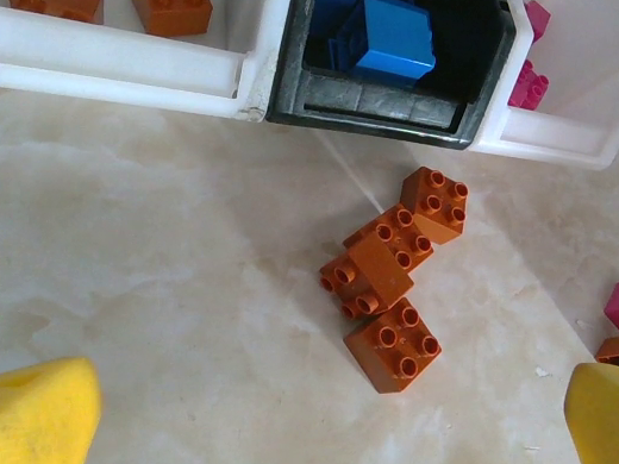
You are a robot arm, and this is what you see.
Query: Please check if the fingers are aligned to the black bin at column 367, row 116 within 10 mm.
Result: no
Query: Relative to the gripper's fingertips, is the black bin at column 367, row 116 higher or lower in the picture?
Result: higher
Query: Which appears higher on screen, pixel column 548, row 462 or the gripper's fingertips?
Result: the gripper's fingertips
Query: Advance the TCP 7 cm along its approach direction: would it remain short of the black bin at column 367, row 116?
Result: yes
